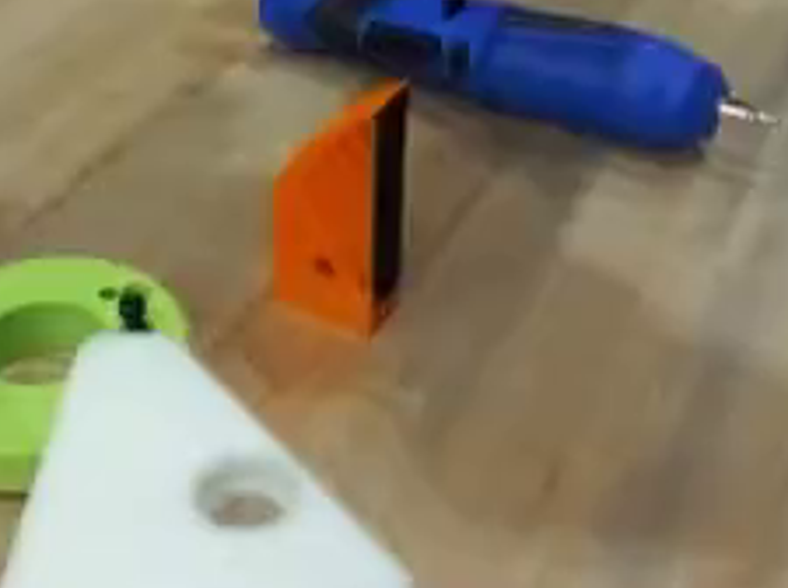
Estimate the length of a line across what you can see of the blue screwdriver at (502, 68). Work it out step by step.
True size ≈ 4.5 cm
Opposite edges: (492, 109), (520, 4)
Apparent size = √((520 - 492)² + (109 - 4)²) = 109 px
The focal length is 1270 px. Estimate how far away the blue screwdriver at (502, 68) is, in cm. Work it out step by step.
Depth = focal length · true size / apparent size = 1270 · 4.5 / 109 = 52.4 cm
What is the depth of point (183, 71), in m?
0.561
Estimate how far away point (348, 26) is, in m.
0.550
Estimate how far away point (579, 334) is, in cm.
42.7
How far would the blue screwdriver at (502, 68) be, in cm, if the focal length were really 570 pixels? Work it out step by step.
Depth = focal length · true size / apparent size = 570 · 4.5 / 109 = 23.5 cm
